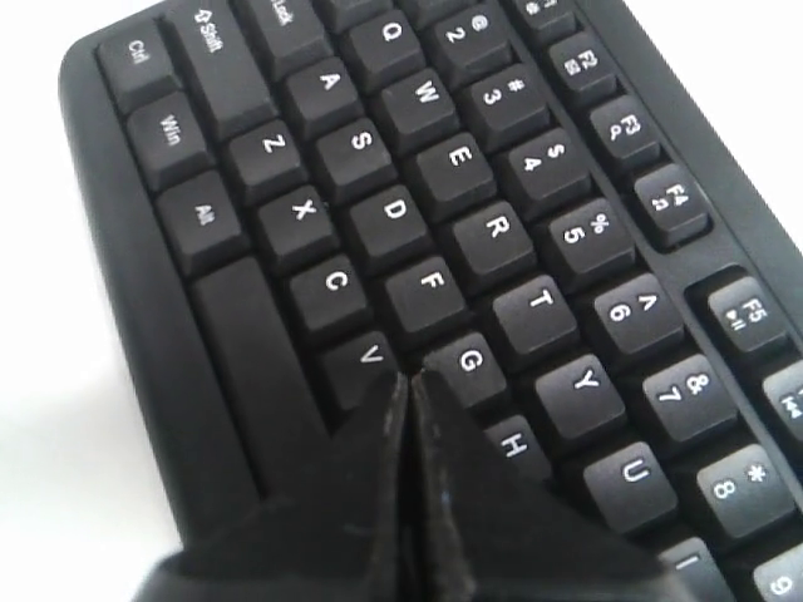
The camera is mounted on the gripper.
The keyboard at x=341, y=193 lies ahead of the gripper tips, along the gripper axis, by 40 millimeters.
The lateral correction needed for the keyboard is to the left.
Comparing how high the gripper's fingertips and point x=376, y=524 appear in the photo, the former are higher.
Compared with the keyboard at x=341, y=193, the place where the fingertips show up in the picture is lower.
